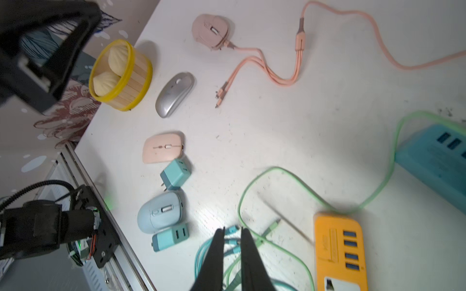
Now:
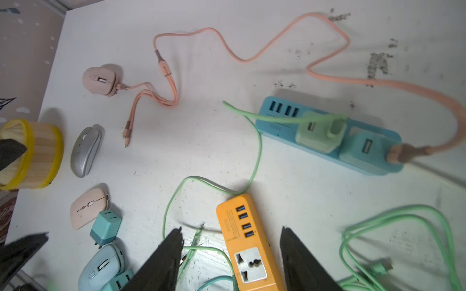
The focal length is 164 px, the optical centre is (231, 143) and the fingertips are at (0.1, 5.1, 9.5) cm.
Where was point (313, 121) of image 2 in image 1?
out of view
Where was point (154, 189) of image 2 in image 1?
[234, 161]
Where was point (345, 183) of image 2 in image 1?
out of view
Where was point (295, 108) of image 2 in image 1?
out of view
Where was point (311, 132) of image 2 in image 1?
out of view
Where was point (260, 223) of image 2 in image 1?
[366, 260]
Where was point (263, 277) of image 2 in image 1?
out of view
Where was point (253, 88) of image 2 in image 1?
[402, 104]
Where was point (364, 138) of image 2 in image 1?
out of view
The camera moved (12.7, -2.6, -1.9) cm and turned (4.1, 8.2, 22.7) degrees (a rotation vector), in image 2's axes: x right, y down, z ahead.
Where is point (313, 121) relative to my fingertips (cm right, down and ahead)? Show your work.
Match in image 1: out of view, so can't triangulate
Depth by eye ≈ 16.4 cm
Right of the camera = (x − centre x) × depth ÷ focal length = (313 − 231) × 16.4 ÷ 164 = 8.2 cm
Down from the camera = (y − centre y) × depth ÷ focal length = (121 − 143) × 16.4 ÷ 164 = -2.2 cm
From the fingertips = (right, down, depth) − fingertips = (8.2, -2.2, 16.4) − (0.1, 5.1, 9.5) = (8.1, -7.3, 6.9) cm
Between the fingers? no
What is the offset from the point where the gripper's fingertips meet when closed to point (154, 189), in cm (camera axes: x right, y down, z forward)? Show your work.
Match in image 1: (234, 161)
Lens distortion: small
Corrected for the turn = (234, 161) rotated by (-4.1, -8.2, -22.7) degrees = (220, 175)
Disparity in x = 220 − 154 = 66 px
Pixels from centre = 220 − 231 = -11 px
Depth = (focal length × move right − pixels from centre × move ahead) ÷ disparity = (164 × 12.7 − (-11) × (-1.9)) ÷ 66 = (2082.8 − 20.9) ÷ 66 = 2061.9 ÷ 66 = 31.2 cm
Right of the camera ≈ -14.7 cm
Down from the camera ≈ 8.1 cm
From the fingertips = (right, down, depth) − fingertips = (-14.7, 8.1, 31.2) − (0.1, 5.1, 9.5) = (-14.8, 3.0, 21.7) cm
Between the fingers? no
